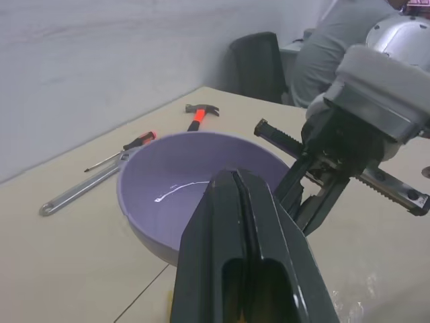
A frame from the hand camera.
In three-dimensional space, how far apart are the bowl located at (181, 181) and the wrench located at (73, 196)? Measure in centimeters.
31.3
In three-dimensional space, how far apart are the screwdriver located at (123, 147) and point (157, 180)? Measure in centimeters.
35.8
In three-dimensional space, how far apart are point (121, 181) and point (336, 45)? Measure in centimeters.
87.9
